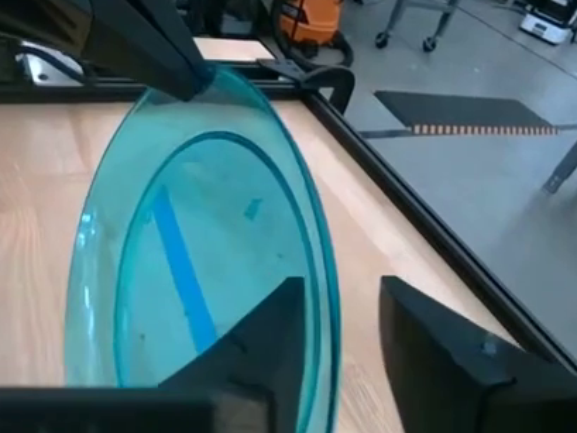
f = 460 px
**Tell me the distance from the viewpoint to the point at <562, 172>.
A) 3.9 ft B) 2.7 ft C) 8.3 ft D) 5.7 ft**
C

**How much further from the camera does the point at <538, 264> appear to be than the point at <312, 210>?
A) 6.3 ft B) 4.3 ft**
A

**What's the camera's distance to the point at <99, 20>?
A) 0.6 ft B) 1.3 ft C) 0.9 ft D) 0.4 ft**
D

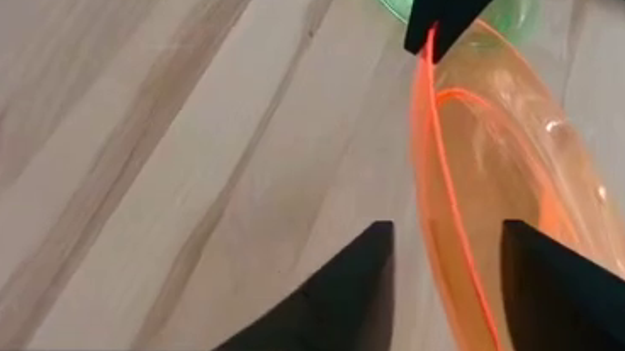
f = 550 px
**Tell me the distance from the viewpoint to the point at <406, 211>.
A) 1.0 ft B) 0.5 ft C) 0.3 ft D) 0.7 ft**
A

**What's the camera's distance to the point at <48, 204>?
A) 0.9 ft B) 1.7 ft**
A

